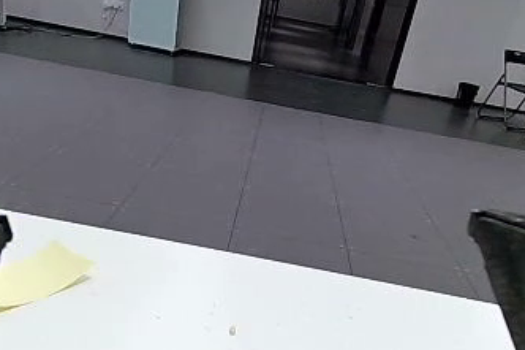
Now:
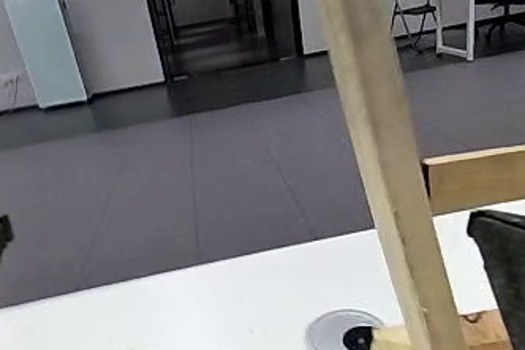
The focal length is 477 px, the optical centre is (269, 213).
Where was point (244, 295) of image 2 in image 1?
[354, 317]
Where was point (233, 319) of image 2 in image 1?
[342, 339]
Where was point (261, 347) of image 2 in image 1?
out of view
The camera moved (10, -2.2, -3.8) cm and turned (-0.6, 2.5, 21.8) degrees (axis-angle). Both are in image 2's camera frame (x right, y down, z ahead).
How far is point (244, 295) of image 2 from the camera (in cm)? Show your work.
Match in image 1: (354, 317)
Lens distortion: small
Corrected for the turn = (354, 317) rotated by (0.6, -2.5, -21.8) degrees = (364, 276)
Parallax in x = 364 - 244 = 120 px
Pixels from centre = 364 - 269 = 95 px
Depth = (focal length * move right - pixels from centre * move ahead) / parallax = (477 * 10 - 95 * (-3.8)) / 120 = (4770 - (-361)) / 120 = 5131 / 120 = 42.8 cm
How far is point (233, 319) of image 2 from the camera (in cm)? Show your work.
Match in image 1: (342, 339)
Lens distortion: small
Corrected for the turn = (342, 339) rotated by (0.6, -2.5, -21.8) degrees = (361, 301)
Parallax in x = 361 - 233 = 128 px
Pixels from centre = 361 - 269 = 92 px
Depth = (focal length * move right - pixels from centre * move ahead) / parallax = (477 * 10 - 92 * (-3.8)) / 128 = (4770 - (-349.6)) / 128 = 5119.6 / 128 = 40.0 cm
